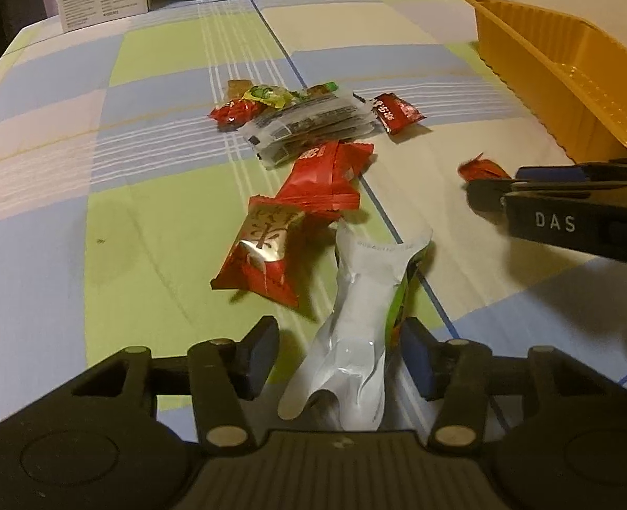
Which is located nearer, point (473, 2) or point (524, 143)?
point (524, 143)

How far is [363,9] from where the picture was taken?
0.425 m

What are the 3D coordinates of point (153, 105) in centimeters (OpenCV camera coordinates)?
(-13.2, -11.9, 28.3)

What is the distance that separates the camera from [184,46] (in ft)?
1.154

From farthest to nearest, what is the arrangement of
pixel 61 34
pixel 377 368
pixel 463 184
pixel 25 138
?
pixel 61 34
pixel 25 138
pixel 463 184
pixel 377 368

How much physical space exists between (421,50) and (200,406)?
39.6cm

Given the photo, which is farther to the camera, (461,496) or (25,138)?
(25,138)

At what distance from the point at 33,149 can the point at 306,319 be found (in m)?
0.264

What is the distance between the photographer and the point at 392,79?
316 mm

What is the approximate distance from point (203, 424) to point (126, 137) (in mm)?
254

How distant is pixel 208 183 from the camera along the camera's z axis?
0.233m

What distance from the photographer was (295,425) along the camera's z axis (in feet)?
0.478

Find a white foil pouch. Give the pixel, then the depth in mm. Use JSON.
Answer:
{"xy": [352, 317], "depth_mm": 153}

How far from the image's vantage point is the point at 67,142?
25.6 cm

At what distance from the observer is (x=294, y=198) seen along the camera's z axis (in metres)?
0.210

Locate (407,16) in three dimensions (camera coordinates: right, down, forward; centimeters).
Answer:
(11.5, -29.9, 41.6)

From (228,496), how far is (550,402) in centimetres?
6.2

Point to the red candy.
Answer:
(480, 170)

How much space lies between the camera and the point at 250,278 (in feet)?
0.590
